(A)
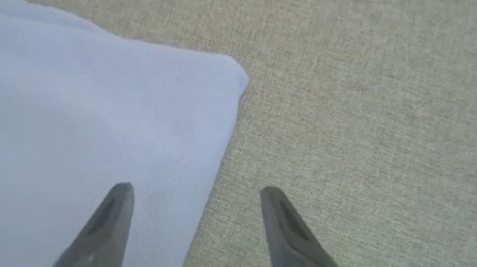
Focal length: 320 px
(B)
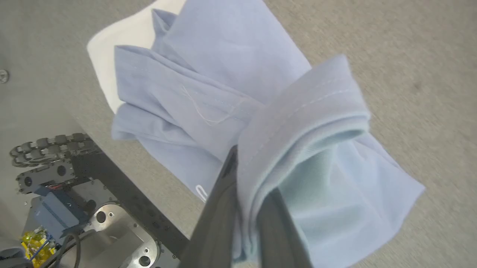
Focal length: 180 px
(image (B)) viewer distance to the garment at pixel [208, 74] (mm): 164
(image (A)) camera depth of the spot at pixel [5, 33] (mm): 146
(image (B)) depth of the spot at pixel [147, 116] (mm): 166
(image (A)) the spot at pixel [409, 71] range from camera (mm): 178
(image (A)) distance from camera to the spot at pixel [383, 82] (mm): 174
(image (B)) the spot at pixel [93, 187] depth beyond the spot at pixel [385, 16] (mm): 270
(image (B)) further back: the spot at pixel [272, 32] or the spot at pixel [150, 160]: spot at pixel [150, 160]
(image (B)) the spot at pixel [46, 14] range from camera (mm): 182
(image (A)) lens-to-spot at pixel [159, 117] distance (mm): 149
